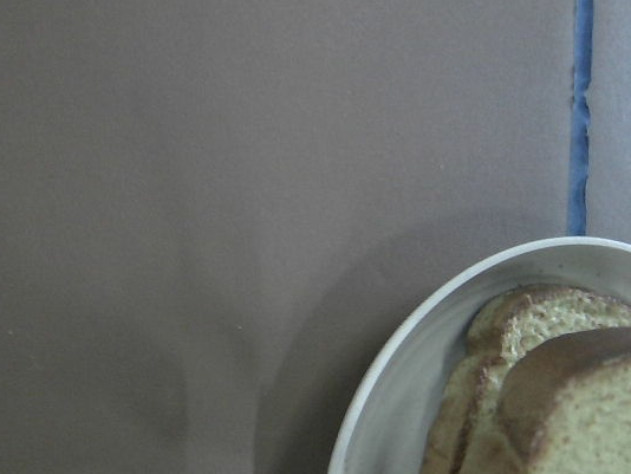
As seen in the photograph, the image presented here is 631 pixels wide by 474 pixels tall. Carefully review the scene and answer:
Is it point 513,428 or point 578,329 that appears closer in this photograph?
point 513,428

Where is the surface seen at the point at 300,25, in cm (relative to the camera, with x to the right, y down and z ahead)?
(-0.5, -7.6, 19.9)

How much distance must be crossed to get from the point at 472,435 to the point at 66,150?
0.524 ft

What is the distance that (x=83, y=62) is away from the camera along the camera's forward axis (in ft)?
0.573

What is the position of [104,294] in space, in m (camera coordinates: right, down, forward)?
(-0.068, 0.019, 0.174)

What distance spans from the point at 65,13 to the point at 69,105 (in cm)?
3.0

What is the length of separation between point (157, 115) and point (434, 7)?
116 mm

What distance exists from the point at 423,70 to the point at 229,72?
7.6 centimetres

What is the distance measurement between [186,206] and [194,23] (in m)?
0.063

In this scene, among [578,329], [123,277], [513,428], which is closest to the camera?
[513,428]

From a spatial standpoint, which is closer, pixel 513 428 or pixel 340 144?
pixel 513 428

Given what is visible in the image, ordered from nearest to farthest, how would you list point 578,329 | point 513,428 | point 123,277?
point 513,428
point 123,277
point 578,329

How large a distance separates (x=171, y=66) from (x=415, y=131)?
93 mm

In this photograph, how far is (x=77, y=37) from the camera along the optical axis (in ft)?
0.572

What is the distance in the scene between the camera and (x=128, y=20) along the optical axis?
0.590 ft

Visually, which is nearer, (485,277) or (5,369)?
(5,369)

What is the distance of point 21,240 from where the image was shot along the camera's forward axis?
6.57 inches

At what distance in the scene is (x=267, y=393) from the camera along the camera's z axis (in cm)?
18.9

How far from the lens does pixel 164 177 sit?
0.181 m

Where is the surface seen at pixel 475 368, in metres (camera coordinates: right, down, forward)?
(0.055, 0.045, 0.192)

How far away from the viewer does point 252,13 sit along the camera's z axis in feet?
0.635

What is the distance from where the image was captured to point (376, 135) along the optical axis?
0.207m

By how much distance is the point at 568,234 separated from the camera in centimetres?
23.3
